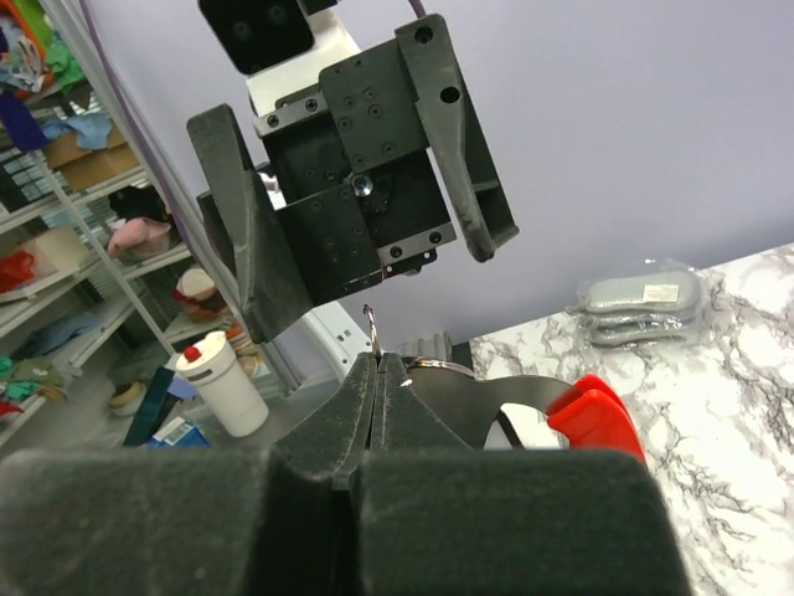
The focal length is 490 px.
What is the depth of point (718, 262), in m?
0.777
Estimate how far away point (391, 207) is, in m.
0.236
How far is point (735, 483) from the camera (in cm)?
45.6
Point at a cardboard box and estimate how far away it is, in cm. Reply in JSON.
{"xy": [83, 168], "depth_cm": 214.7}
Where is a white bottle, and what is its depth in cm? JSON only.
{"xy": [207, 365], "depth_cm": 74.8}
